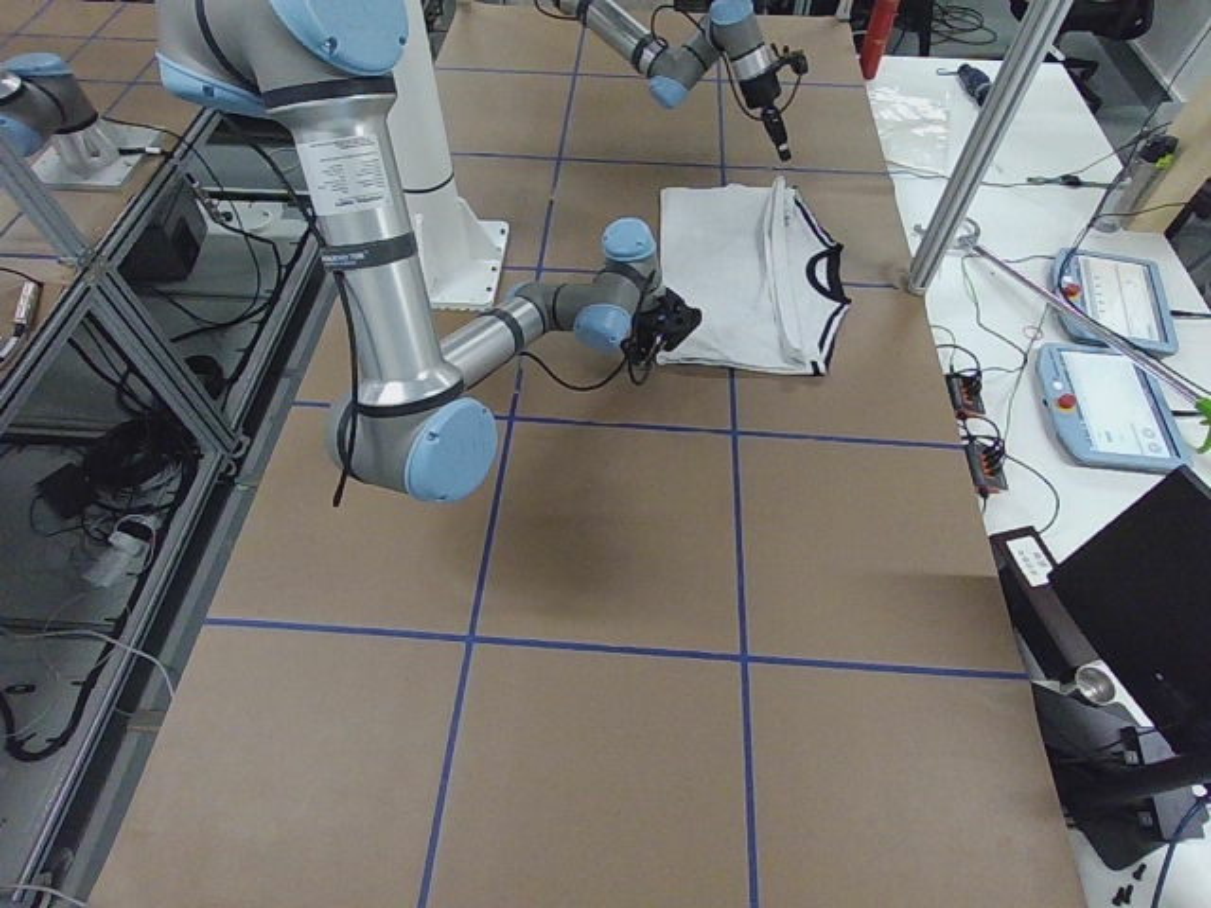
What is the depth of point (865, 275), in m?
1.48
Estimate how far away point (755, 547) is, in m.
1.11
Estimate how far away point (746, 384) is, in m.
1.31
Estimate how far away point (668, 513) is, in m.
1.15
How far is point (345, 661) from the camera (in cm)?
100.4
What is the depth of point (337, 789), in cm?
90.9
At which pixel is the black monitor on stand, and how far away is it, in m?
(1124, 734), 0.993 m
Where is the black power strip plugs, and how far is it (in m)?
(986, 460), 1.289 m
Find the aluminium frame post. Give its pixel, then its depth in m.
(1039, 33), 1.012 m
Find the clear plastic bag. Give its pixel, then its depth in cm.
(920, 129), 196.9 cm
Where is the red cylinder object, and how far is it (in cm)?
(878, 31), 201.6 cm
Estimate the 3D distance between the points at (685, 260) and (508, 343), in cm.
61.9
